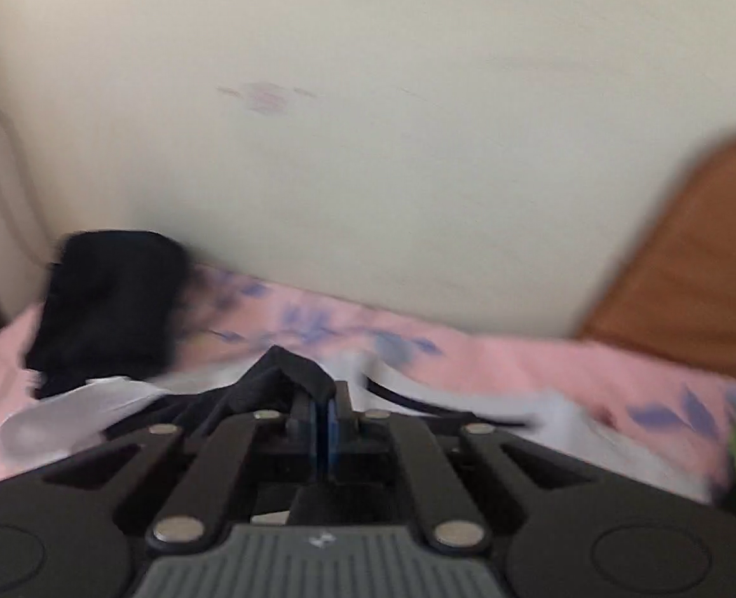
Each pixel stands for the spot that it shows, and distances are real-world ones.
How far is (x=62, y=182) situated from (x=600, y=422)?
651mm

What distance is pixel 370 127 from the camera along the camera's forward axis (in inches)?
12.42

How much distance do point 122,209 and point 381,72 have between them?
1.238ft

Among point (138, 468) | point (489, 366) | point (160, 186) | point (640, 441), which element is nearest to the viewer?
point (138, 468)

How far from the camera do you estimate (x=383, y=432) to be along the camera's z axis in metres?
0.096

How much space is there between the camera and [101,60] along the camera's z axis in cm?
36.9

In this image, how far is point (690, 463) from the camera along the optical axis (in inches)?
8.41

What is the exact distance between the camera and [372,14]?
260 mm

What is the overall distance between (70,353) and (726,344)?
0.503 meters

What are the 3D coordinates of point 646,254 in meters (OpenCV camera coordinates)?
(0.181, -0.027, 0.271)

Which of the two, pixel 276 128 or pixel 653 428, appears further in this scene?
pixel 276 128

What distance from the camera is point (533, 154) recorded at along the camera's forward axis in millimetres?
277

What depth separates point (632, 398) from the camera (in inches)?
10.17

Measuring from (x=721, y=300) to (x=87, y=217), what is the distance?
68.9 centimetres

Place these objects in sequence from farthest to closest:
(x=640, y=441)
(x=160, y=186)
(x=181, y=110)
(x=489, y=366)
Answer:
(x=160, y=186), (x=181, y=110), (x=489, y=366), (x=640, y=441)

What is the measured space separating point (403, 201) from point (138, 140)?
0.916ft

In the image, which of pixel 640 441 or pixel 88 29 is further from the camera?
pixel 88 29

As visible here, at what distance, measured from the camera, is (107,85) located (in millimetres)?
389

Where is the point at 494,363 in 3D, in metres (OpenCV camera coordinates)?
(0.085, 0.043, 0.312)

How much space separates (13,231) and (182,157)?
1.580 feet

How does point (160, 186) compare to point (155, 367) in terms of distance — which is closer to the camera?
point (155, 367)

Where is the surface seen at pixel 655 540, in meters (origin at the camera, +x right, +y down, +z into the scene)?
(0.041, 0.034, 0.052)

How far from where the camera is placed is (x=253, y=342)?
0.370 m
